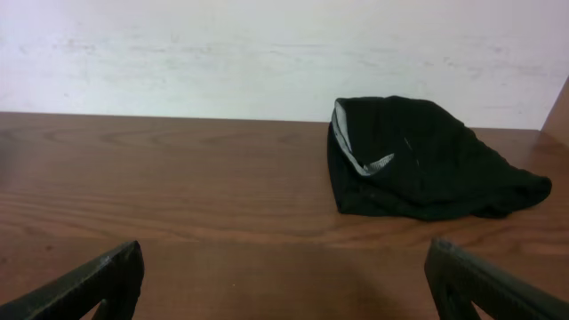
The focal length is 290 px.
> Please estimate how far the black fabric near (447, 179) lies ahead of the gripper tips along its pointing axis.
About 10.9 inches.
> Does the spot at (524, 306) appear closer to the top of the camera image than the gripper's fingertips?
No.
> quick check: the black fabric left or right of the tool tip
Right.
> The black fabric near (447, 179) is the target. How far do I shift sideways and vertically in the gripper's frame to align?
Right by 8.9 inches, down by 4.7 inches.
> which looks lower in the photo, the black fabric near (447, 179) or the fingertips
The fingertips.
